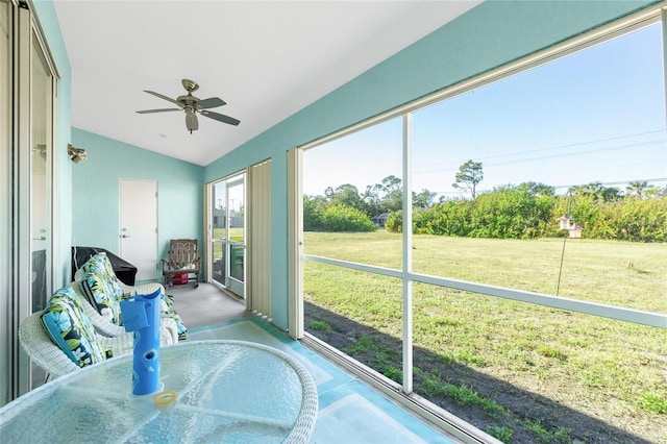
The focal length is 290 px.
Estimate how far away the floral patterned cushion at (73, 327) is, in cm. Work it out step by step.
Edge pixels: (53, 293), (91, 364)
Actual size ~ 34.9 cm
Apparent size = sqrt((91 - 53)**2 + (364 - 293)**2) = 81 px
Distance from the camera = focal length * actual size / apparent size = 290 * 34.9 / 81 = 125.0 cm
